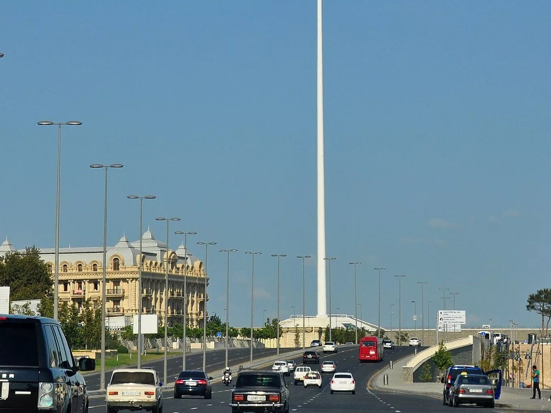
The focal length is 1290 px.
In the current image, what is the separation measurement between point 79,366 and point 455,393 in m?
39.8

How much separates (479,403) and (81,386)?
39.3m

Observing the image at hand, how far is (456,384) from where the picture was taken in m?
56.6

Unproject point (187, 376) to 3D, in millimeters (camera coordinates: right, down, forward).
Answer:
(-4704, 9090, 69834)

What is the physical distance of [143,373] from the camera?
143 feet

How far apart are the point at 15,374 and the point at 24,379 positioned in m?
0.13

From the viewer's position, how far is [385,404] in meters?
59.4

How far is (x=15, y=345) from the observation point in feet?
53.3

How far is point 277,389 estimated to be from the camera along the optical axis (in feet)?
134

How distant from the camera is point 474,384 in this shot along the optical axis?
55188 millimetres

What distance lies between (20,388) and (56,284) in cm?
5134

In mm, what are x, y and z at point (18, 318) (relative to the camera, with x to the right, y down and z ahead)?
(-3211, 1402, 16443)

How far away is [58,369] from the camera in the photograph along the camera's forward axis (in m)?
16.7

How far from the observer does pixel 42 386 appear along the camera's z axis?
629 inches

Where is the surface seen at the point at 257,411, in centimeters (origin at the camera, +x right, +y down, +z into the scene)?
(-55, 629, 4006)

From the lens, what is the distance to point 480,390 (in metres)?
55.0
